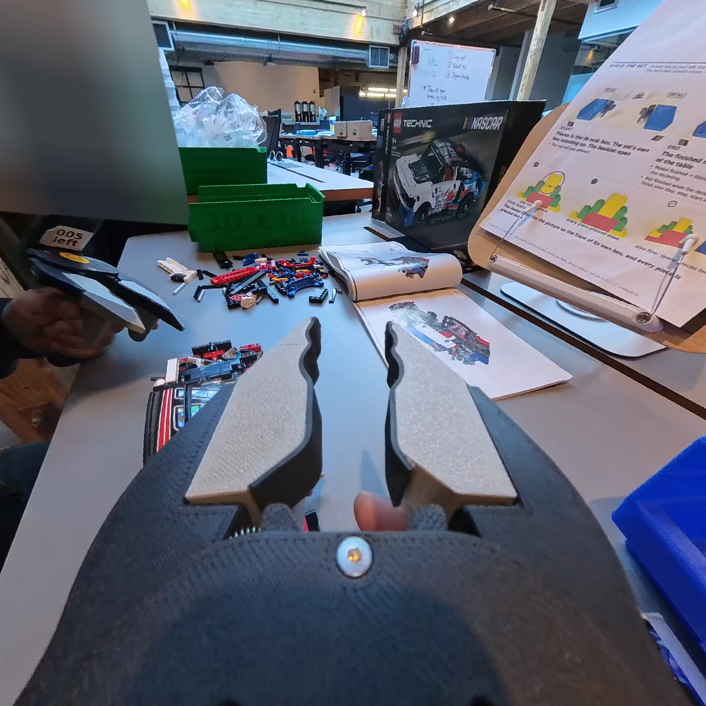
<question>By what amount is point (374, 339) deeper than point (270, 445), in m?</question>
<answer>roughly 0.321 meters</answer>
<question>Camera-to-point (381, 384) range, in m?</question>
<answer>roughly 0.331 meters</answer>
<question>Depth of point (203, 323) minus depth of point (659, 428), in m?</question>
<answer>roughly 0.142 meters</answer>
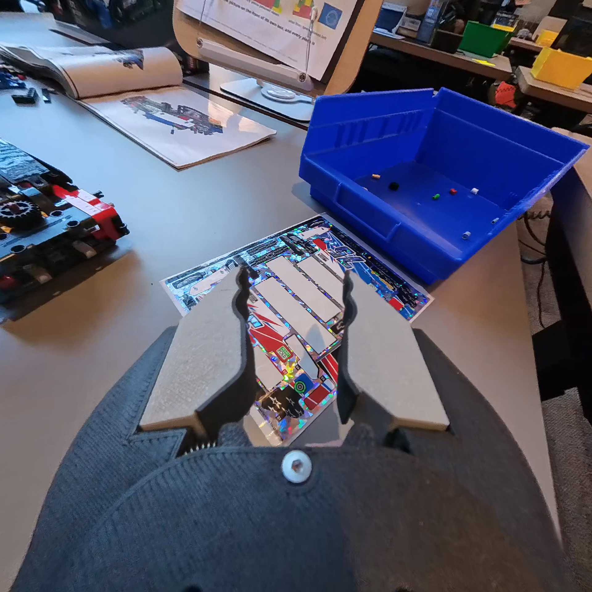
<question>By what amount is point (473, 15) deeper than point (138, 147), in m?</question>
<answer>roughly 1.164 meters</answer>
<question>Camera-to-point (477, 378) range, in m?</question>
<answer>roughly 0.200 meters</answer>
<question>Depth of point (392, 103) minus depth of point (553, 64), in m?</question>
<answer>roughly -0.839 meters</answer>
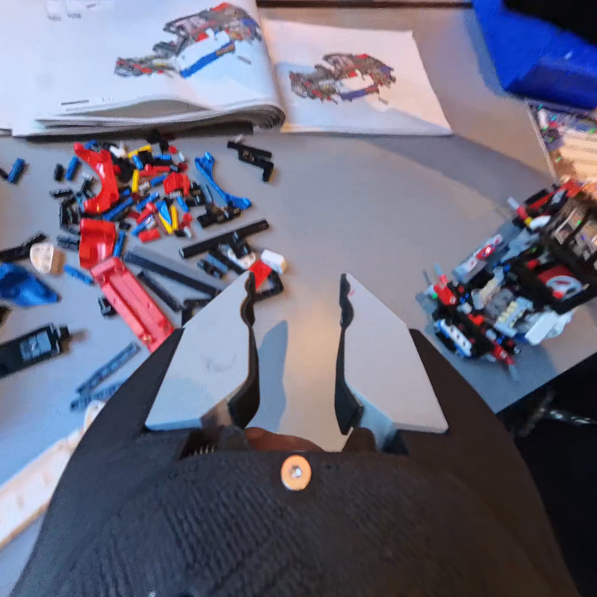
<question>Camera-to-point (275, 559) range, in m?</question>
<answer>roughly 0.040 meters</answer>
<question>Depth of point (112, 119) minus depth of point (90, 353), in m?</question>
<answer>roughly 0.038 meters</answer>
